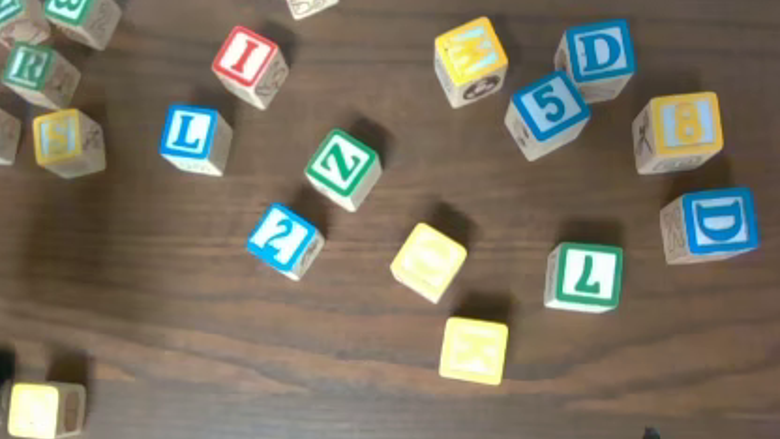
Operator: For a two-finger grasp, how wide is the yellow cube @ (430, 261) in meters?
Robot: Roughly 0.030 m.
